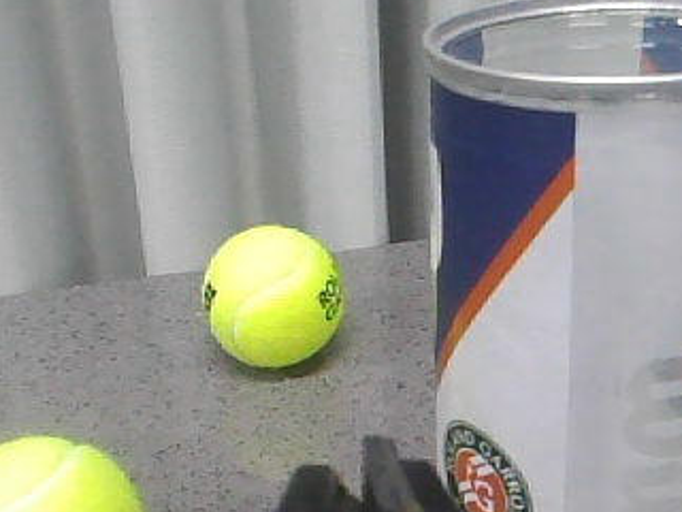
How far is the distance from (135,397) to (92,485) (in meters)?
0.158

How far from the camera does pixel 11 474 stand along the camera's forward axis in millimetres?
326

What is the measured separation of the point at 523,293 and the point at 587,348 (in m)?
0.016

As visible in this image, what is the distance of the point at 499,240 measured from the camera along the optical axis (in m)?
0.196

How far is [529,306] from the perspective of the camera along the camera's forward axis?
0.647ft

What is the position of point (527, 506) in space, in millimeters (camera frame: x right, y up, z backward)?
(39, -52, -216)

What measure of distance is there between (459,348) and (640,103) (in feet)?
0.212

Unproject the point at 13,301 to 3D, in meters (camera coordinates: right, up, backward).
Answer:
(-0.184, -0.026, -0.592)

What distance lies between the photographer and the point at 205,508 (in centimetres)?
40.8

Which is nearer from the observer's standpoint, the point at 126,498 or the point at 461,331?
the point at 461,331

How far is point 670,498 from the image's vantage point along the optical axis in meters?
0.208

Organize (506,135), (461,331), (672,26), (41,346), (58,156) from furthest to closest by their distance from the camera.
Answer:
(58,156) > (41,346) > (672,26) > (461,331) > (506,135)

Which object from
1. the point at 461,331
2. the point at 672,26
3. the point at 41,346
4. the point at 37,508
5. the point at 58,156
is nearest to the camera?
the point at 461,331

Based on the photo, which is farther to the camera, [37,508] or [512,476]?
[37,508]

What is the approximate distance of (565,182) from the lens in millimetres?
183

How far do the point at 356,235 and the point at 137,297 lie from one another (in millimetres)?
136

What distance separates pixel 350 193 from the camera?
62.3 cm

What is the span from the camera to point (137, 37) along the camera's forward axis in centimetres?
55.4

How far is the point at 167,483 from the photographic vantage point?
0.424 meters

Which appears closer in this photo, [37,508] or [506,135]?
[506,135]

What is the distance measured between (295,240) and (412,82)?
17.0 centimetres

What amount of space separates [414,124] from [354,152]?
1.73 inches

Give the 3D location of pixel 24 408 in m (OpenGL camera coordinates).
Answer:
(-0.146, -0.071, -0.485)
